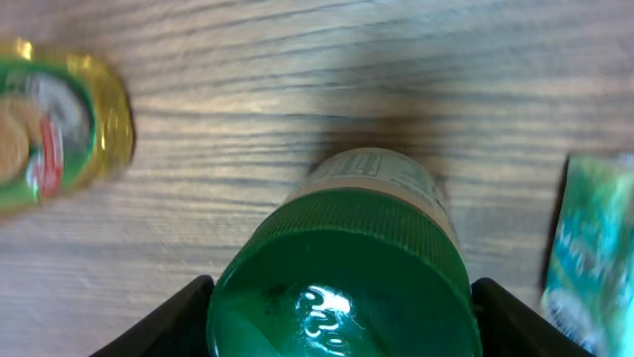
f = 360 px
lateral move to align with the teal packet:
right by 84mm
Cam-frame fingertip up/down to face the green-lidded jar located at (x=341, y=293):
up
the teal packet forward separation from the gripper tips along the gripper's axis:
12mm
